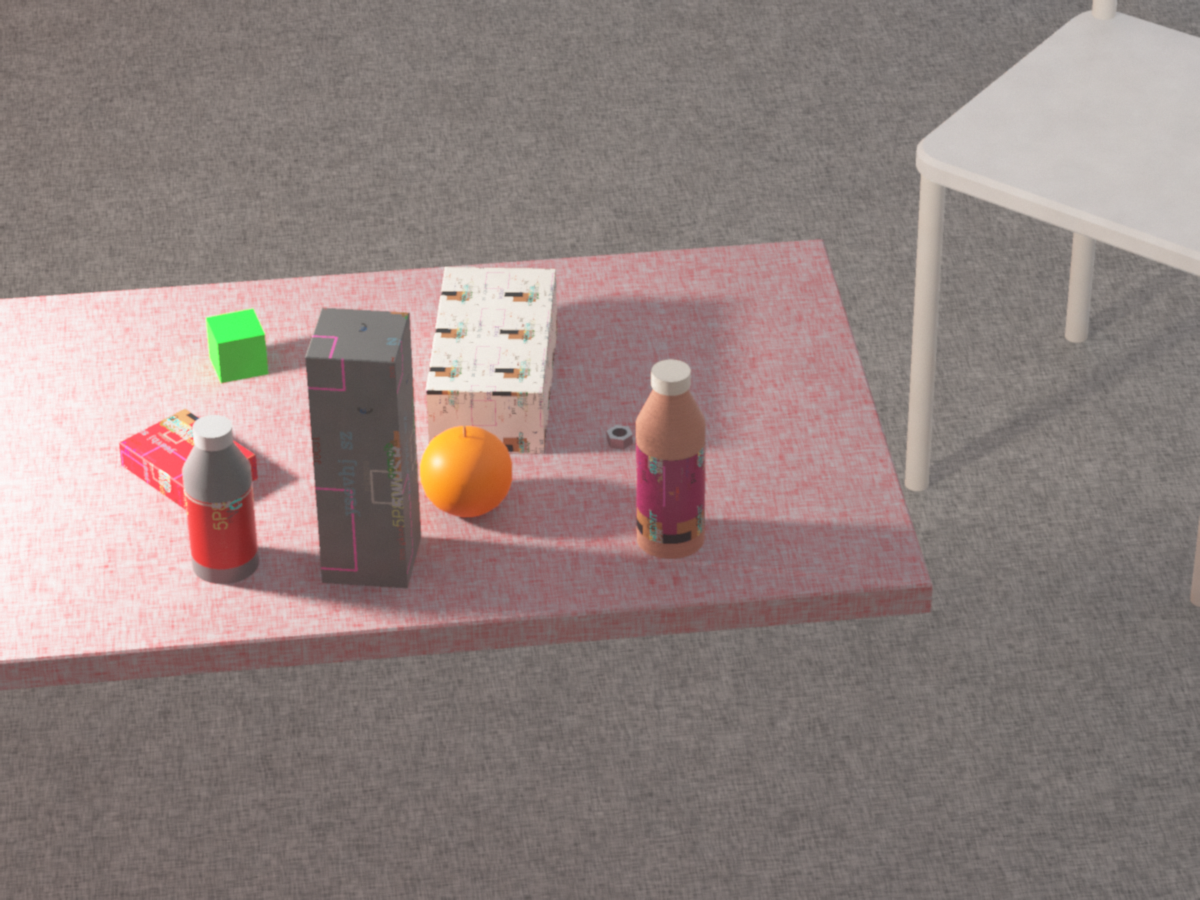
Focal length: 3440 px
What depth does the camera see the bottle near [670, 466] at? No need to be exact.
Answer: Roughly 9 feet
how far the spot at [55, 361] from the bottle near [670, 466]
No need to be exact.
Answer: Roughly 2 feet
Which one is less deep in the scene, the spot at [559, 65] or the spot at [55, 361]?
Answer: The spot at [55, 361]
How far away does the cube near [237, 345] sit from the point where this was shot? No need to be exact.
Answer: Roughly 10 feet
Determine whether the box near [494, 354] is located at a distance greater than 12 feet from the camera.
Answer: No
How far back from the lens is the spot at [335, 489]? No need to be exact.
Answer: Roughly 9 feet
Tell me the distance from the viewpoint to the spot at [394, 559]. No need to be exact.
Answer: Roughly 9 feet
